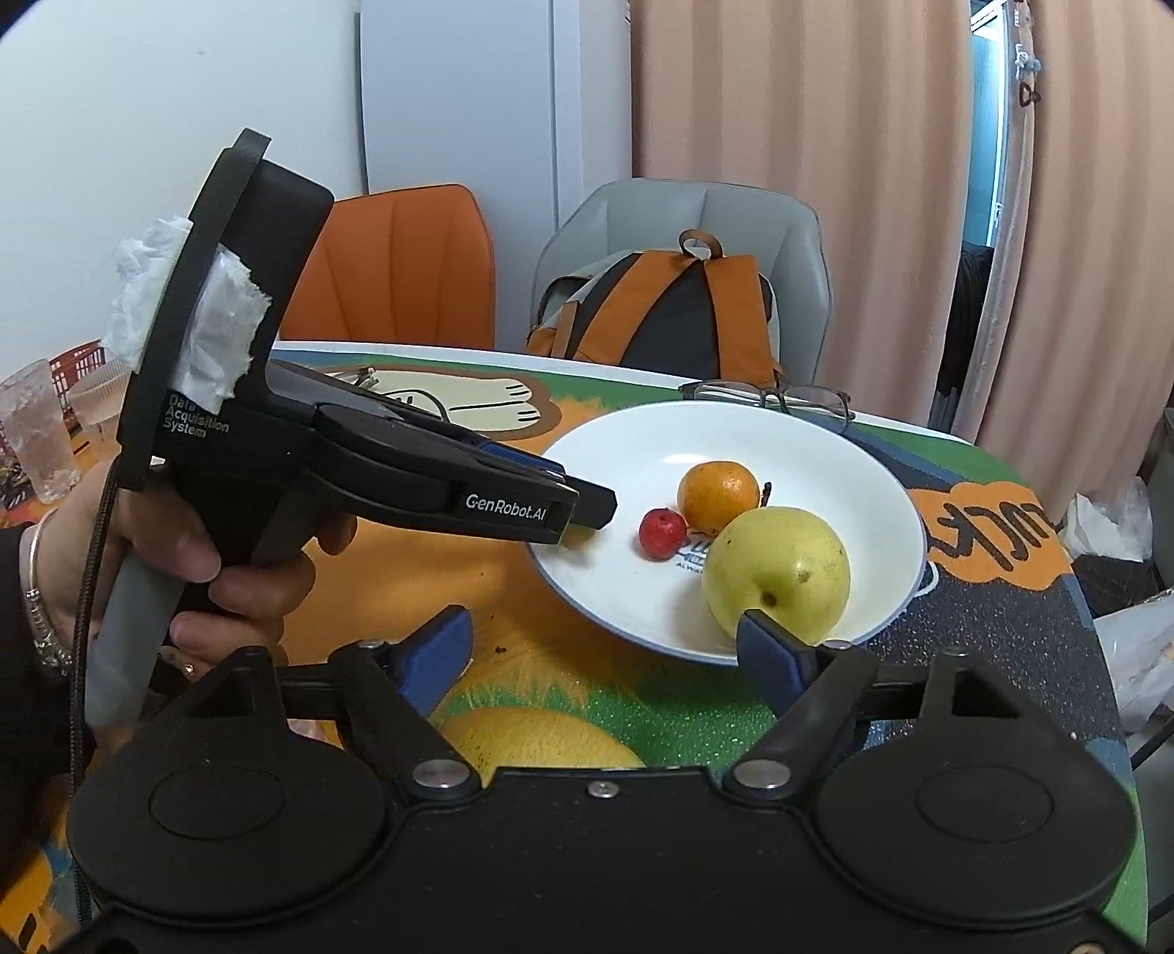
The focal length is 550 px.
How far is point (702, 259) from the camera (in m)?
0.716
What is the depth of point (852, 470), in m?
0.293
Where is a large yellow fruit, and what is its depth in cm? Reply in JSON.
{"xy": [780, 561], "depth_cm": 18.9}
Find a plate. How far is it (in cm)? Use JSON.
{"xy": [637, 452], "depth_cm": 32.5}
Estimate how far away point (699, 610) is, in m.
0.245
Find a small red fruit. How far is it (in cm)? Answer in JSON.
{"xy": [662, 528], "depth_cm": 26.6}
